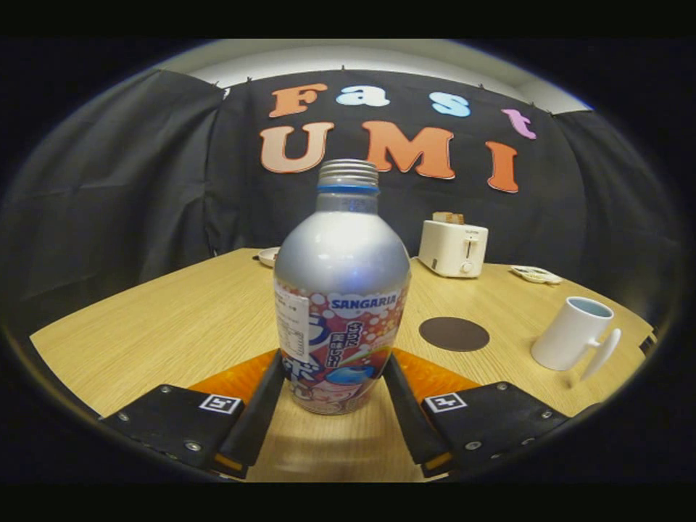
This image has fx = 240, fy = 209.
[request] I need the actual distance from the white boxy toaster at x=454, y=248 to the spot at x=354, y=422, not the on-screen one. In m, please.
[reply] From the white boxy toaster at x=454, y=248 to the spot at x=354, y=422 it is 0.525 meters.
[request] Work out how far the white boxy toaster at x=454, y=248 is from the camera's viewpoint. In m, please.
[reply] In camera coordinates, the white boxy toaster at x=454, y=248 has a depth of 0.558 meters.
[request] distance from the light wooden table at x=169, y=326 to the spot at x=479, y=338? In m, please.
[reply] Taking depth into account, the light wooden table at x=169, y=326 and the spot at x=479, y=338 are 0.431 meters apart.
